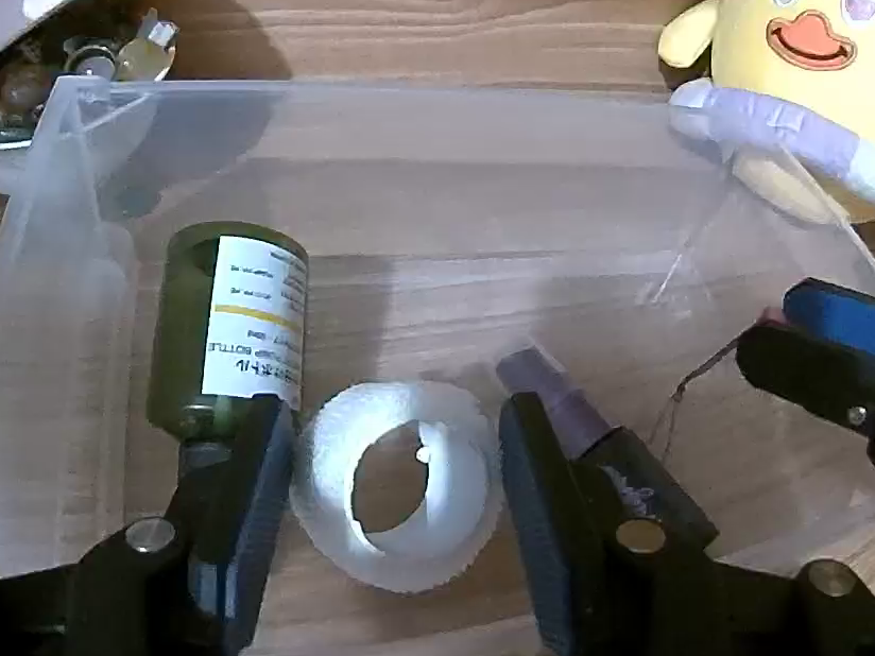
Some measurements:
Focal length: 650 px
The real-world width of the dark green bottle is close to 3.8cm.
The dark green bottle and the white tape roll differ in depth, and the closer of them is the white tape roll.
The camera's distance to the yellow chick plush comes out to 24.0cm.
